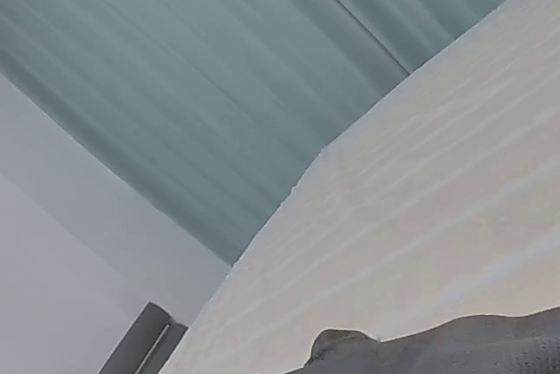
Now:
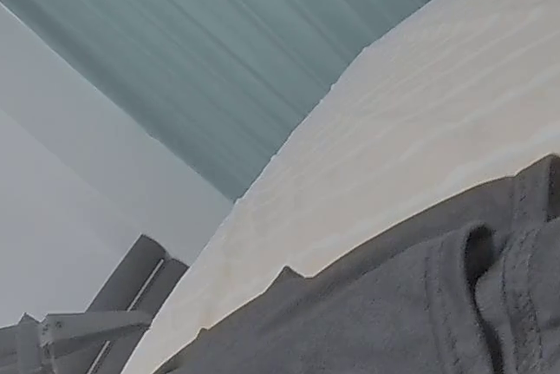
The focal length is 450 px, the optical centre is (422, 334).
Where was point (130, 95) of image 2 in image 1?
[134, 174]
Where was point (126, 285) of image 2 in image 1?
[134, 351]
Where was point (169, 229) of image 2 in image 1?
[173, 298]
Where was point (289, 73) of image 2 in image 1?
[272, 157]
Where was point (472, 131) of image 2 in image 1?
[266, 341]
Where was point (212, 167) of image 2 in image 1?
[212, 238]
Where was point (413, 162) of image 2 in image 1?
[245, 353]
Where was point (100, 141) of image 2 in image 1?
[108, 217]
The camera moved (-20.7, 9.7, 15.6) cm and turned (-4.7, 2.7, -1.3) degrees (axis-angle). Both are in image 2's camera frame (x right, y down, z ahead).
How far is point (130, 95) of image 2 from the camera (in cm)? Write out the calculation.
Same point in image 1: (134, 174)
Lens distortion: too large to triangulate
Depth by eye ≈ 182.3 cm
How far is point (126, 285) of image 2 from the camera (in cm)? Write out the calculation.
Same point in image 1: (134, 351)
Lens distortion: too large to triangulate
Depth by eye ≈ 185.0 cm
